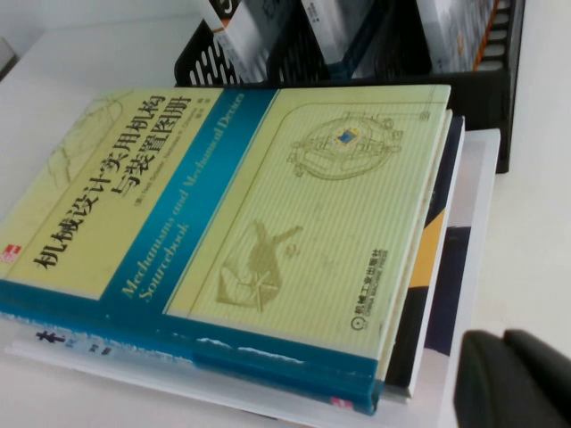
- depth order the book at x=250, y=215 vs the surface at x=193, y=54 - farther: surface at x=193, y=54
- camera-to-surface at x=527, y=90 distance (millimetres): 447
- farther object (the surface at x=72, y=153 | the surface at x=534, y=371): surface at x=72, y=153
